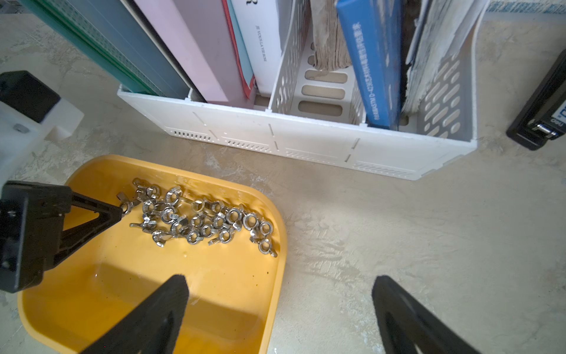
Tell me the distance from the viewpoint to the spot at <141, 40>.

0.185 m

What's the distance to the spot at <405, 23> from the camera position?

0.167 m

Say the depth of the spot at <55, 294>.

0.206 m

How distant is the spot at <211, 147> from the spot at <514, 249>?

0.362 m

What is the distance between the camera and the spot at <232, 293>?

0.226 m

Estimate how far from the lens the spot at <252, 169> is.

0.261 m

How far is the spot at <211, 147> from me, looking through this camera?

0.277 m

